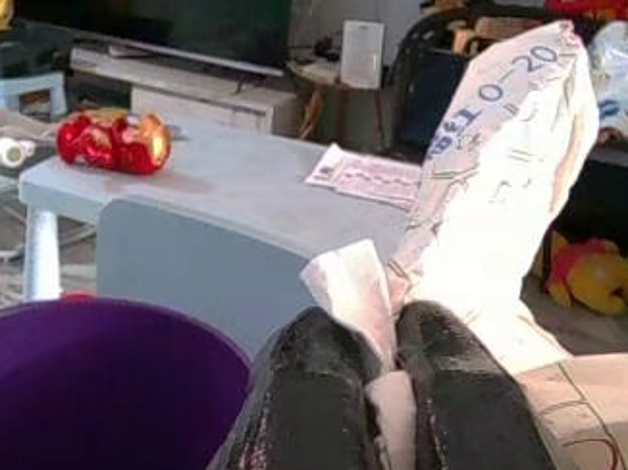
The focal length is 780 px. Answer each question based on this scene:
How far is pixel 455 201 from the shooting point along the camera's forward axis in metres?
0.111

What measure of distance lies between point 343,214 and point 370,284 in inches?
45.07

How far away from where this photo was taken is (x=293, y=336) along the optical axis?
0.081 m

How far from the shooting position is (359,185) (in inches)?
53.23

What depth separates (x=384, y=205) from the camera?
1.286 m

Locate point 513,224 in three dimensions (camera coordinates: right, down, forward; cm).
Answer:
(2.9, -0.1, 11.6)

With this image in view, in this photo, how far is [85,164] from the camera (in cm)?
127.6

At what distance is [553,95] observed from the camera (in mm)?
125

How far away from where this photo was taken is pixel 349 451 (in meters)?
0.062

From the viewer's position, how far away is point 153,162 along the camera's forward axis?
49.52 inches

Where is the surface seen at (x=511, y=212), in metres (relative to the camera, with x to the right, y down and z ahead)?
(0.029, -0.003, 0.116)

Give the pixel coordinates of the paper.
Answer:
[507, 176]
